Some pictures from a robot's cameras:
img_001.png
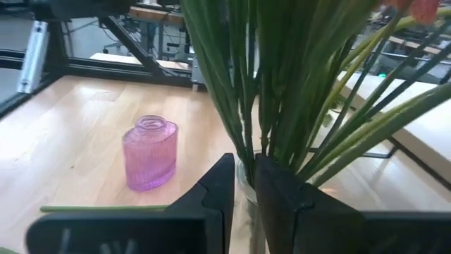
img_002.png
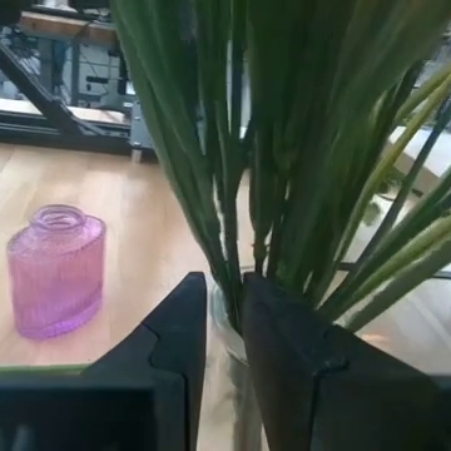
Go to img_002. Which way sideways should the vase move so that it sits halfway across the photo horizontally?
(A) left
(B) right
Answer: (B)
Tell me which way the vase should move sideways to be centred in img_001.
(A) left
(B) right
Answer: (B)
